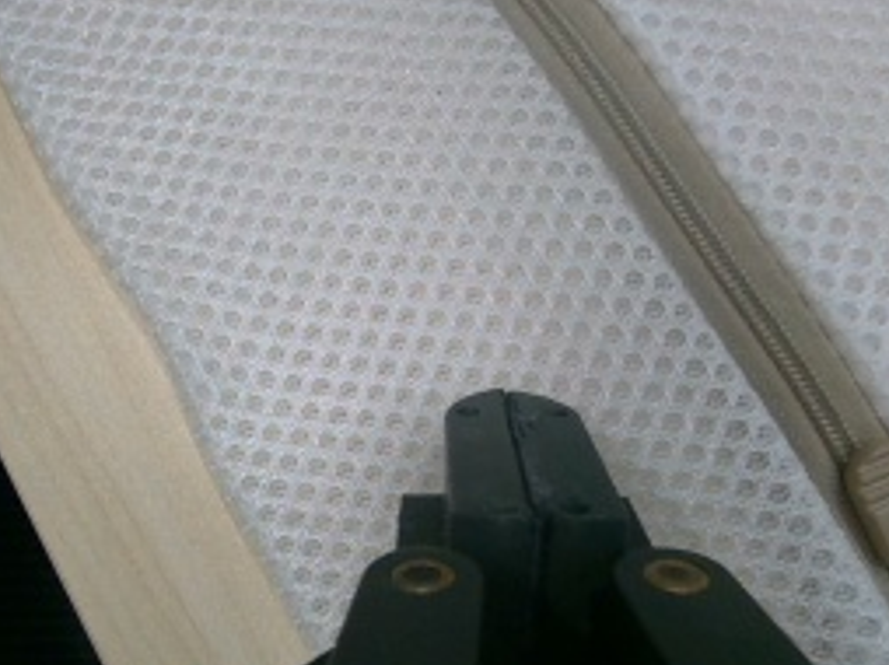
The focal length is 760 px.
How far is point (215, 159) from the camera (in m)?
0.12
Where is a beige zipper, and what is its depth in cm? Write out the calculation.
Position in the image: (715, 253)
Opposite edges: (712, 320), (788, 271)
Apparent size = √((788 - 712)² + (320 - 271)²) = 90 px
Real size ≈ 1.3 cm
Distance from the camera = focal length × real size / apparent size = 760 × 1.3 / 90 = 11.0 cm
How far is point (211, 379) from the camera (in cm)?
11.7
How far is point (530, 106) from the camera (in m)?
0.12
